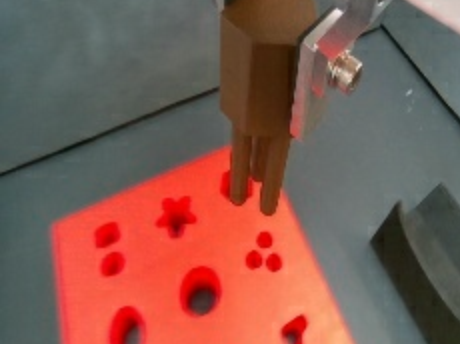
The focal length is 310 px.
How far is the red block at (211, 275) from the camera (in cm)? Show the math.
Real span ≈ 24.9 cm
Edges: (57, 275), (321, 275)
Span in pixels = 321 - 57 = 264 px
Distance from the camera = focal length × real span / span in pixels = 310 × 24.9 / 264 = 29.2 cm
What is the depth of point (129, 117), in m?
0.431
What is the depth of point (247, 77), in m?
0.132
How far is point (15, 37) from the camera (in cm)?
36.9
